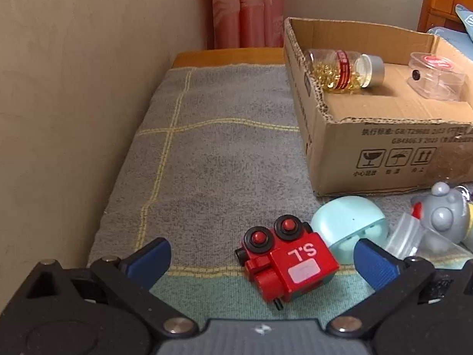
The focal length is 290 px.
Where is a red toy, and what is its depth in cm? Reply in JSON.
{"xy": [288, 261], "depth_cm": 16.7}
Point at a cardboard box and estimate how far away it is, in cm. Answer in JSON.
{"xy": [392, 139], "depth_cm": 18.7}
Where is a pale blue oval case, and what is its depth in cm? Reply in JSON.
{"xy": [345, 219], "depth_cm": 19.3}
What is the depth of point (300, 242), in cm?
17.5
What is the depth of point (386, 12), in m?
1.179
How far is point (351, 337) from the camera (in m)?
0.056
